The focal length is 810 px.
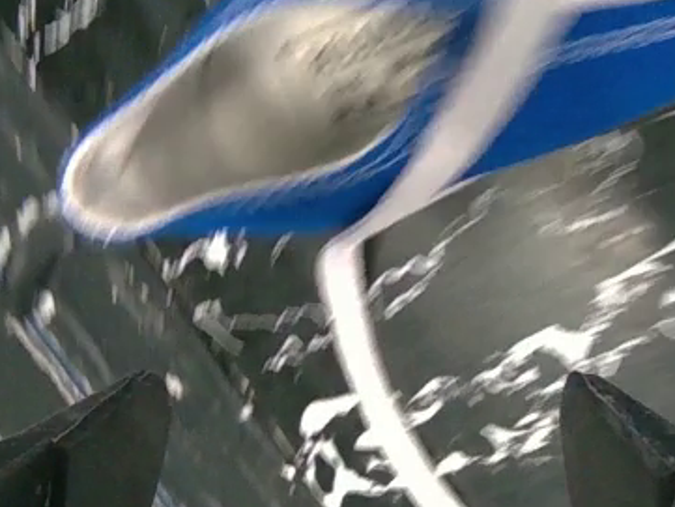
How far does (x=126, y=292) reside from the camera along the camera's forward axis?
0.939ft

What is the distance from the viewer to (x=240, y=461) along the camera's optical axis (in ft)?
0.960

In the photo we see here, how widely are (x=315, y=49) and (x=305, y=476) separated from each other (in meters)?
0.173

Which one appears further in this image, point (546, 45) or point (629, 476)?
point (546, 45)

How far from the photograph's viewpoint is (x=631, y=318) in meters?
0.212

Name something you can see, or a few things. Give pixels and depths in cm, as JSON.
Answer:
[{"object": "blurred shoe", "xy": [580, 42], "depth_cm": 14.1}]

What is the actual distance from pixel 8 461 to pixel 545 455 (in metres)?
0.175

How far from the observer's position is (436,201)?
22.4 centimetres

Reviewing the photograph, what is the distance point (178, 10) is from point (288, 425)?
13.6 cm

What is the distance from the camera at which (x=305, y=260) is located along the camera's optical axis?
0.249 m

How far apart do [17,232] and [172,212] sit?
0.151m

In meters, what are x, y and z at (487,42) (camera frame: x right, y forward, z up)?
(0.025, 0.136, 0.035)

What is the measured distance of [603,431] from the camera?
11.5 centimetres

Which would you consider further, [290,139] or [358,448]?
[358,448]

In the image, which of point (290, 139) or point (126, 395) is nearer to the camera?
point (126, 395)

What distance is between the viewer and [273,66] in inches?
6.23

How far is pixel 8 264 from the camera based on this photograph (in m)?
0.303

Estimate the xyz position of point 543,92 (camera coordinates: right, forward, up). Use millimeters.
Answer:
(39, 153, 30)
